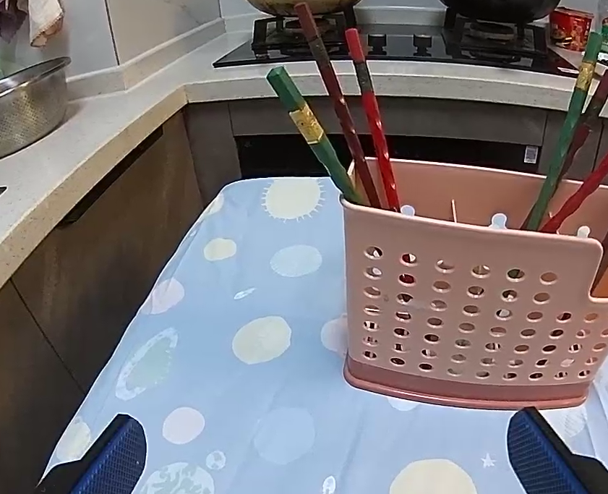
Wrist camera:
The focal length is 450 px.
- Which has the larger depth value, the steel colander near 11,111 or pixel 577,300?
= steel colander near 11,111
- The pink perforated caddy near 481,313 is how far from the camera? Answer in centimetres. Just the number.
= 23.1
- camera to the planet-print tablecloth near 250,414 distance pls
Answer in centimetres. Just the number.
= 28.9
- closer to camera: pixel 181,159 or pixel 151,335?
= pixel 151,335
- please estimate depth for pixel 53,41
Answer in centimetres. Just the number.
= 77.2
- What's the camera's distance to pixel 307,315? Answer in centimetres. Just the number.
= 36.1
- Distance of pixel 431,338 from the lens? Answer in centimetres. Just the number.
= 25.8
